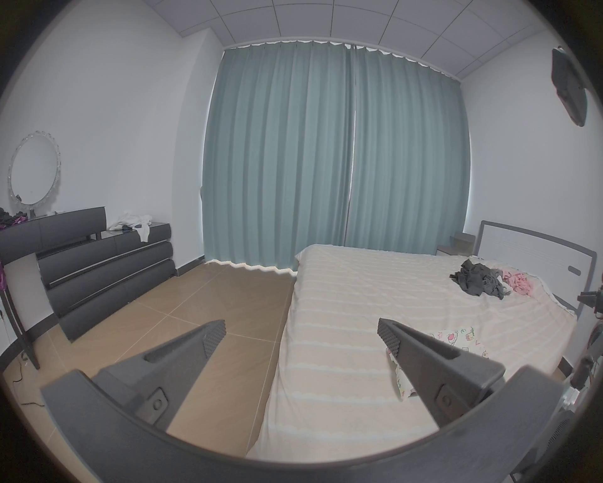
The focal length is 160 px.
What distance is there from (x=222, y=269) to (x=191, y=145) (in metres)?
1.435

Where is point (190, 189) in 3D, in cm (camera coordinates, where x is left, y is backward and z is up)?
(119.6, -150.7, 56.5)

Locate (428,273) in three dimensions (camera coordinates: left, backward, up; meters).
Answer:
(-0.857, -0.915, -0.214)

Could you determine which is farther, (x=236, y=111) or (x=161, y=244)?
(x=236, y=111)

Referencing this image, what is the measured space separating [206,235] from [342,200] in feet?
5.387

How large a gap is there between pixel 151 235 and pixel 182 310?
2.329 ft

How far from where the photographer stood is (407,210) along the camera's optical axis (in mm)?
1610

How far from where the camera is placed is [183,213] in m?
1.473

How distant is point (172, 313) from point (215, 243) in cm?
106.8

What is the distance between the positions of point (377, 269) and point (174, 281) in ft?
5.920

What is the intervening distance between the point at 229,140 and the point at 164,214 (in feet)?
3.443

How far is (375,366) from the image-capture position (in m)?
0.316

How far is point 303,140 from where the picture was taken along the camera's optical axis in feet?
5.008

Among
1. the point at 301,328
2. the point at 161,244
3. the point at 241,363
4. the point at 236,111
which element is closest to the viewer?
the point at 301,328

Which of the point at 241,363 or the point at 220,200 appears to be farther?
the point at 220,200

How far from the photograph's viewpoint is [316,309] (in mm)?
559

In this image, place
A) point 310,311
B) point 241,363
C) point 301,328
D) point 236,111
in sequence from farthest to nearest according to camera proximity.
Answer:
point 236,111
point 241,363
point 310,311
point 301,328

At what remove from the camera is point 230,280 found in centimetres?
156.7

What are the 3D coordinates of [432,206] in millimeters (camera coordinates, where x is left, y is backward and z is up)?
(-1552, -1575, 417)

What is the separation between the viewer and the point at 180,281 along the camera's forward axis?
1.381 m

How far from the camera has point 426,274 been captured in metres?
0.894

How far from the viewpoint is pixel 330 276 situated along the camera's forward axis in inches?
33.02

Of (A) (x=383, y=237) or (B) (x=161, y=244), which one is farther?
(A) (x=383, y=237)
